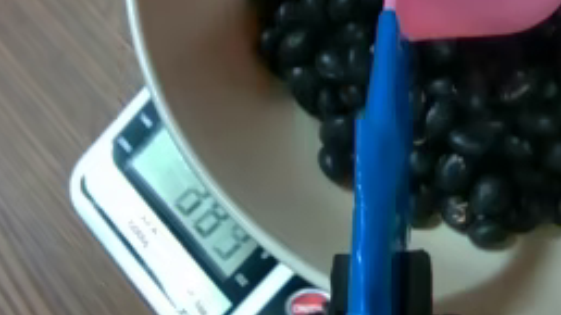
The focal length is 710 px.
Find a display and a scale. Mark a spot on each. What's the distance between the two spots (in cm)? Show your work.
Display: at (161, 170), depth: about 22.2 cm
Scale: at (229, 298), depth: about 20.9 cm
Offset across the image: about 4.4 cm
Depth offset = 22.2 - 20.9 = 1.3 cm
Distance = sqrt(offset across the image^2 + depth offset^2) = sqrt(4.4^2 + 1.3^2) = 4.6 cm
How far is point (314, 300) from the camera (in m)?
0.20
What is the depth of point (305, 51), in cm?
17.4
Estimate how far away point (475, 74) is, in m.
0.17
